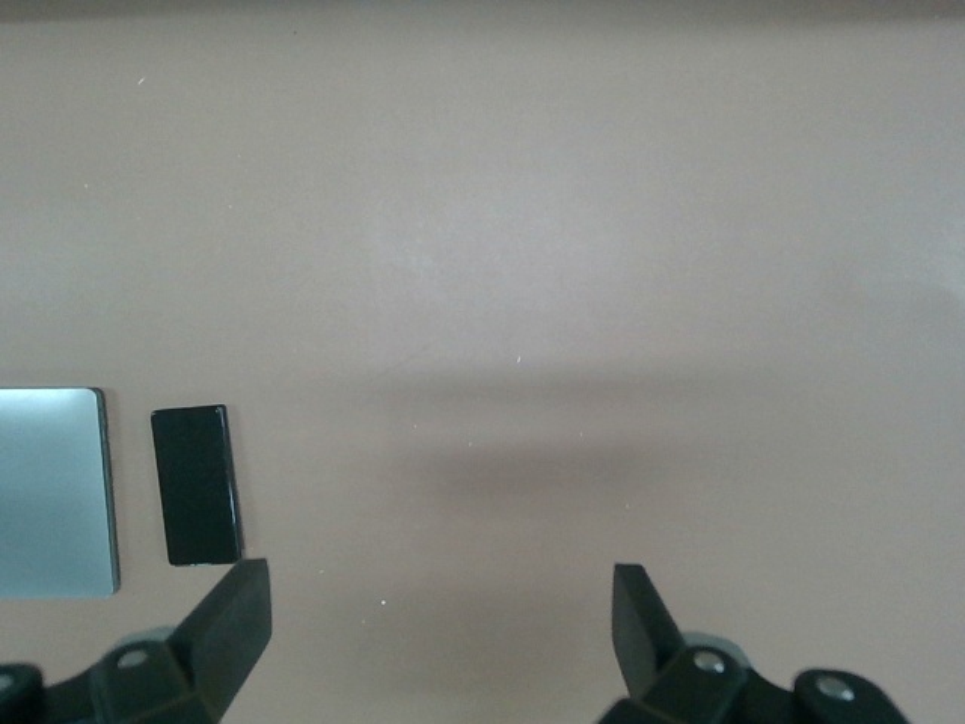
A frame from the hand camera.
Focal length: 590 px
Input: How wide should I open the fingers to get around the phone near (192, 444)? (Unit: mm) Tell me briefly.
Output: For the phone near (192, 444), the width is 75 millimetres.
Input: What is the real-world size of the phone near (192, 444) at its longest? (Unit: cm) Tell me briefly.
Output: The length of the phone near (192, 444) is about 15.5 centimetres.
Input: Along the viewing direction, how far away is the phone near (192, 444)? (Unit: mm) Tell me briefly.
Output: The camera sees the phone near (192, 444) at a depth of 563 millimetres.
